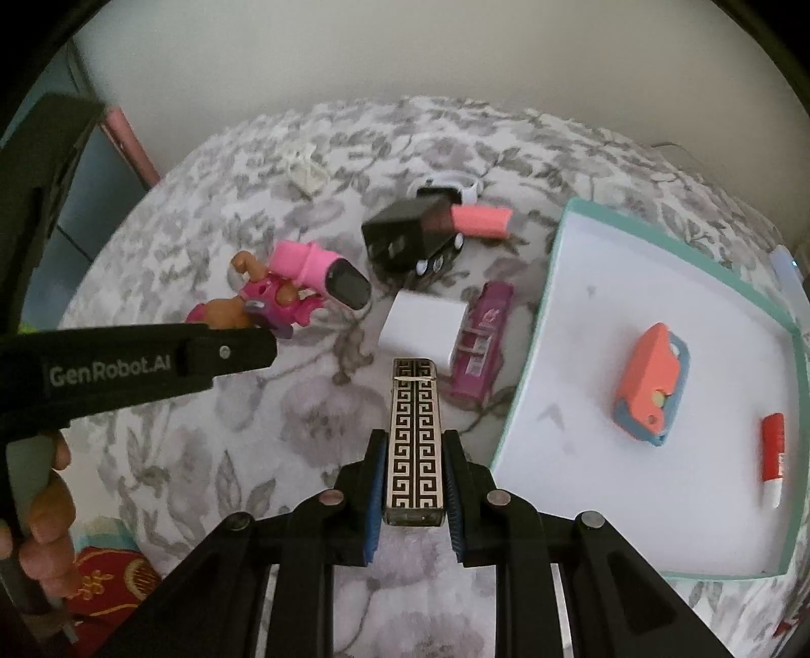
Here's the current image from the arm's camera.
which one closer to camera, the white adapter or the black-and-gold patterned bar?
The black-and-gold patterned bar is closer.

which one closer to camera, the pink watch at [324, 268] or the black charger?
The pink watch is closer.

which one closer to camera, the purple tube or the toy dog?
The toy dog is closer.

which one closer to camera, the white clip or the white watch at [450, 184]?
The white watch is closer.

